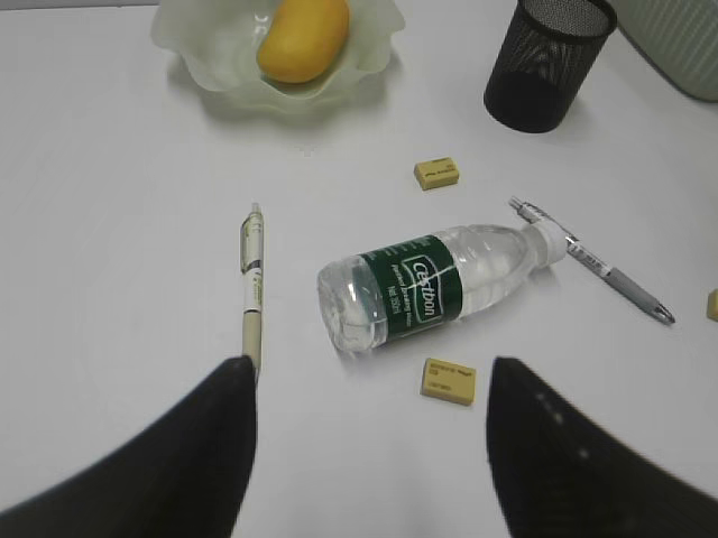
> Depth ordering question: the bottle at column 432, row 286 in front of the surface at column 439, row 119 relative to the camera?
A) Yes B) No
A
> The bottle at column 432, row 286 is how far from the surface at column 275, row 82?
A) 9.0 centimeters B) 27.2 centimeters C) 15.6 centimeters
B
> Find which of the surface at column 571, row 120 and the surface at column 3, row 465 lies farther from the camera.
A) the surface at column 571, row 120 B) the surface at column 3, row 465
A
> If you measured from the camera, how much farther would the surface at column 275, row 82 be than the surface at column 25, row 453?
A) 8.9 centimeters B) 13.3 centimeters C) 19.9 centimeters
C
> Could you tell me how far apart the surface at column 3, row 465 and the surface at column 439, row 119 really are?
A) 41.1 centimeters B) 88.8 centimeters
A
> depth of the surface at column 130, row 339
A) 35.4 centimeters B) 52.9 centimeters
A
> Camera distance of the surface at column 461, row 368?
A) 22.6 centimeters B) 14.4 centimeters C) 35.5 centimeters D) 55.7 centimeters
C
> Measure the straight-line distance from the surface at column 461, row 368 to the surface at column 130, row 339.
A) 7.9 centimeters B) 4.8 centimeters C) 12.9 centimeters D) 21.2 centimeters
D
